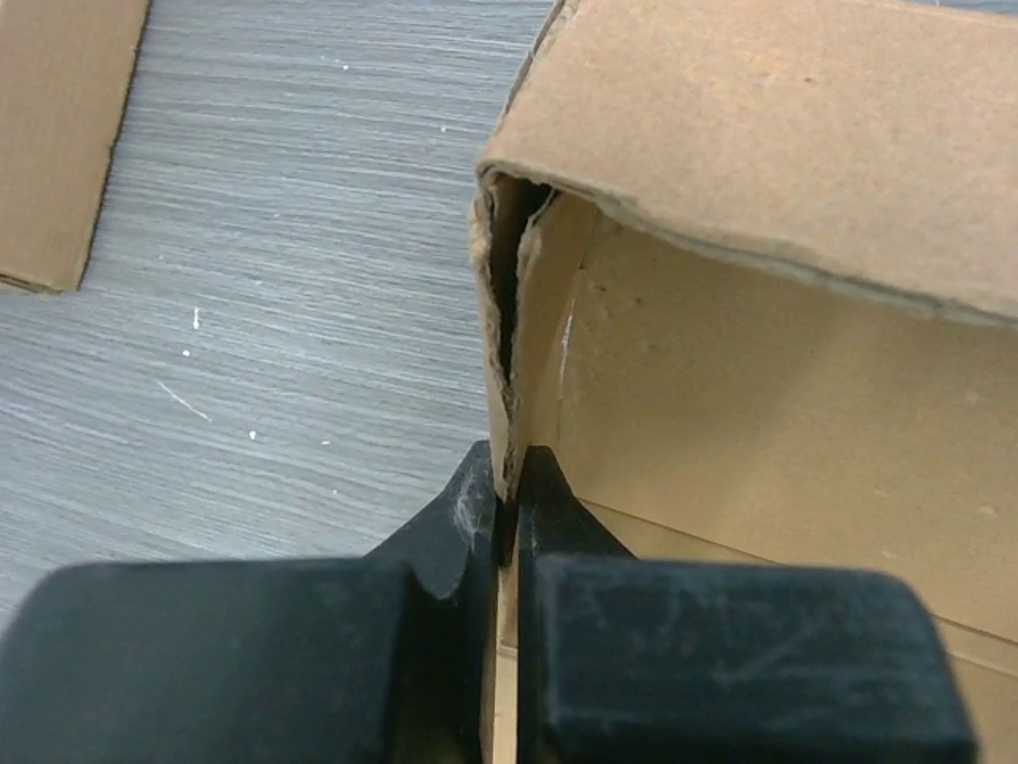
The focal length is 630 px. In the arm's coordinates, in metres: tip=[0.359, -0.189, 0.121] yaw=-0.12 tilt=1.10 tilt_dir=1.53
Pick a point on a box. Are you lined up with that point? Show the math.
Box: pixel (69, 51)
Going straight down, the gripper lands at: (546, 480)
Offset right in the picture ≈ -0.234 m
Offset up in the picture ≈ 0.211 m
Picture right, in the arm's axes = (cos(yaw), sin(yaw)) = (cos(-0.12), sin(-0.12)) = (0.993, -0.120)
Picture up, in the arm's axes = (-sin(yaw), cos(yaw)) = (0.120, 0.993)
Move = offset right × picture right + offset up × picture up = -0.234 × (0.993, -0.120) + 0.211 × (0.120, 0.993) = (-0.207, 0.238) m
Target = tip + move = (0.359, -0.189) + (-0.207, 0.238) = (0.152, 0.049) m
Length of the move = √((-0.207)² + 0.238²) = 0.315 m
Lined up (within 0.02 m)? 0.315 ≥ 0.02, so no
